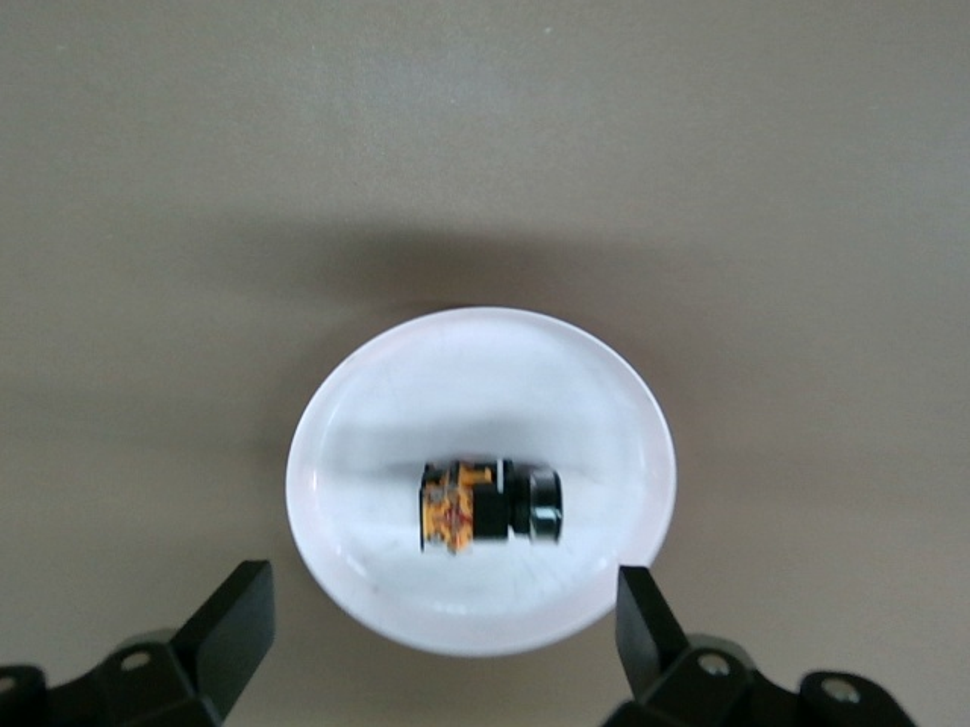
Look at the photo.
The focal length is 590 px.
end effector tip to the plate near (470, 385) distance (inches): 5.0
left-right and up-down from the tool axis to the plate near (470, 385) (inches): right: 0.1, up: 1.4
